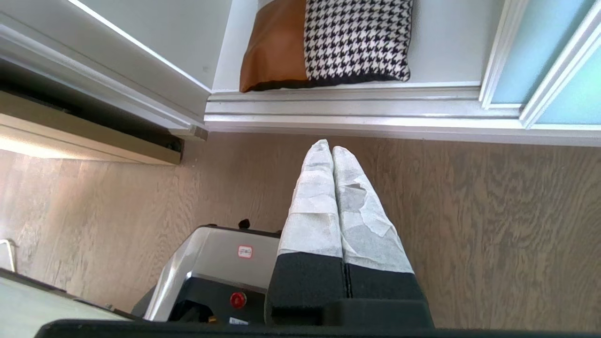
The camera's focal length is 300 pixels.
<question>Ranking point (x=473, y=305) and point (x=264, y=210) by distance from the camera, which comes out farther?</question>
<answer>point (x=264, y=210)</answer>
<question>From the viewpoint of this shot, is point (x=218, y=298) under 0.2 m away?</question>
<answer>no</answer>
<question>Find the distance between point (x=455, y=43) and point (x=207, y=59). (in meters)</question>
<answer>0.669 m</answer>
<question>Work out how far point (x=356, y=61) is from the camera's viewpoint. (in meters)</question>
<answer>0.645 m</answer>
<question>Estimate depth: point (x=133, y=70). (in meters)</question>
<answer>0.727 m</answer>
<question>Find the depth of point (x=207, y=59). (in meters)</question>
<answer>0.903 m</answer>
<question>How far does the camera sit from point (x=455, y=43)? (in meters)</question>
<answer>0.662 m</answer>
